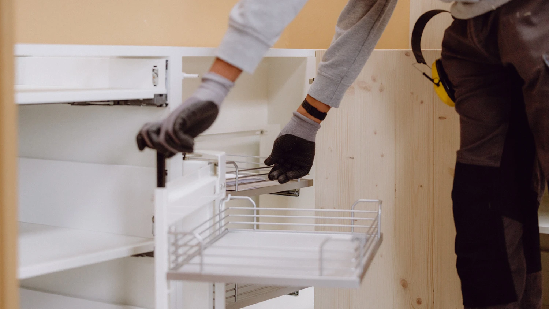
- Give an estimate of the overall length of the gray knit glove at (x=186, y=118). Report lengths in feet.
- Roughly 0.7 ft.
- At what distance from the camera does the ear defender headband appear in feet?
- Close to 6.1 ft.
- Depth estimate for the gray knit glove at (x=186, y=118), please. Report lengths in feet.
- Roughly 4.7 ft.
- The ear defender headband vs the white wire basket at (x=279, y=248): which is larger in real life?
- The bigger one is the white wire basket.
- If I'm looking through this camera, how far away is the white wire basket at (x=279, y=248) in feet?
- Roughly 5.2 ft.
